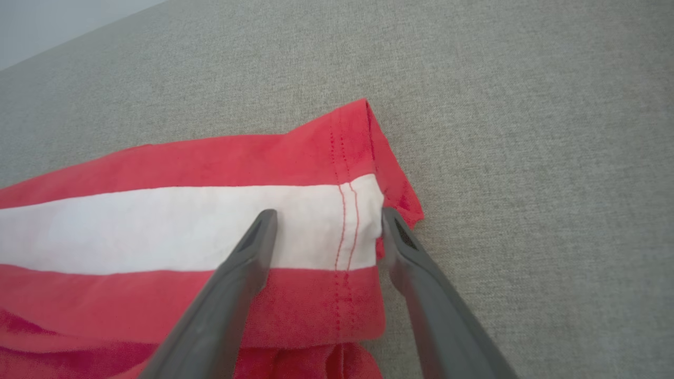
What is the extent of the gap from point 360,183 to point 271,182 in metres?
0.040

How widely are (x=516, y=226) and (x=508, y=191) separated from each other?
0.057 ft

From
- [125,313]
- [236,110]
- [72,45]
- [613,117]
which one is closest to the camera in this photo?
[125,313]

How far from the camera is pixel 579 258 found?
11.1 cm

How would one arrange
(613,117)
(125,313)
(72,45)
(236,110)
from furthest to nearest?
(72,45), (236,110), (613,117), (125,313)

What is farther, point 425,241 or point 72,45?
point 72,45

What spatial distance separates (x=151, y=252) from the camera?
0.108 m

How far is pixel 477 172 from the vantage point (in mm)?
130

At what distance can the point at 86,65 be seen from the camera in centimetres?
25.1

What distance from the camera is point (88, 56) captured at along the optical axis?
10.18 inches

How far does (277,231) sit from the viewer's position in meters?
0.103

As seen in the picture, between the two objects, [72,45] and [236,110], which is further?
[72,45]

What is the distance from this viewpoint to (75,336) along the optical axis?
0.099 metres

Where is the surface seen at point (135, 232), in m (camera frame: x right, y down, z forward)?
(-0.090, 0.010, 0.112)

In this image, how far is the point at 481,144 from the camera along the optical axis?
134 mm

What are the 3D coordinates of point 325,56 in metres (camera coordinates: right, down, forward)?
(-0.009, -0.105, 0.175)

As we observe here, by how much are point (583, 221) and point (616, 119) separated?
6.0 cm

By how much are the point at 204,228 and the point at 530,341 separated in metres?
0.147

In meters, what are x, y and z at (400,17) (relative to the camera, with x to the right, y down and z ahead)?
(0.043, -0.133, 0.175)

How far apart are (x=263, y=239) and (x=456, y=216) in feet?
0.301

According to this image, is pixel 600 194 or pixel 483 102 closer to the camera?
pixel 600 194

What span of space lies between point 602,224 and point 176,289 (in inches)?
7.31

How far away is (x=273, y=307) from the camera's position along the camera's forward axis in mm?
94
